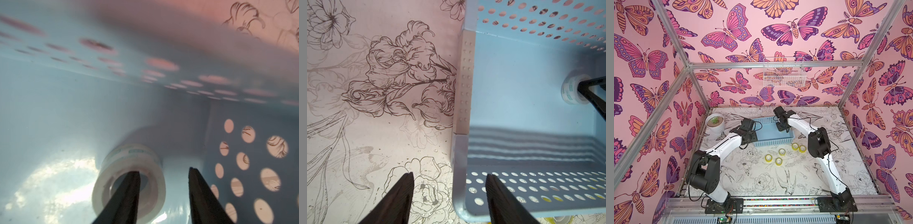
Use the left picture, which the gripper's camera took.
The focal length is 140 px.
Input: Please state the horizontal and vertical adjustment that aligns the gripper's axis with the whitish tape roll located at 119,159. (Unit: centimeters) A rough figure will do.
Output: 3 left and 2 up
